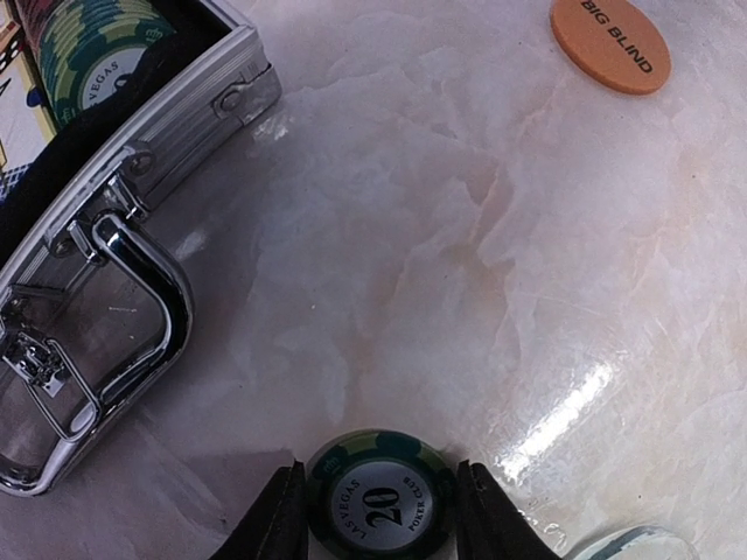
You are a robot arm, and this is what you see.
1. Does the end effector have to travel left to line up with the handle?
yes
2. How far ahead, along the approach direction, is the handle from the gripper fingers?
14 mm
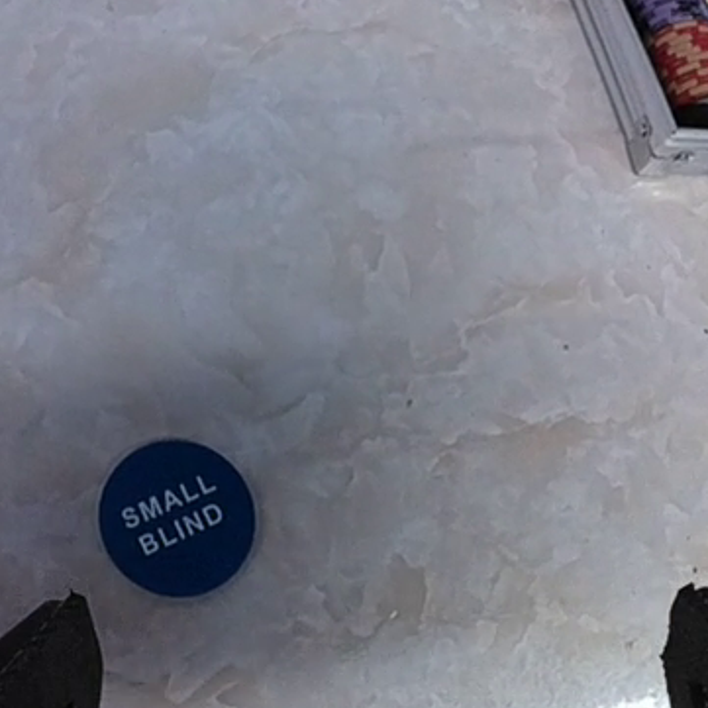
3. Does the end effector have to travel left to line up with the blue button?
yes
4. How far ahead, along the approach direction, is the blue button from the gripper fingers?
90 mm
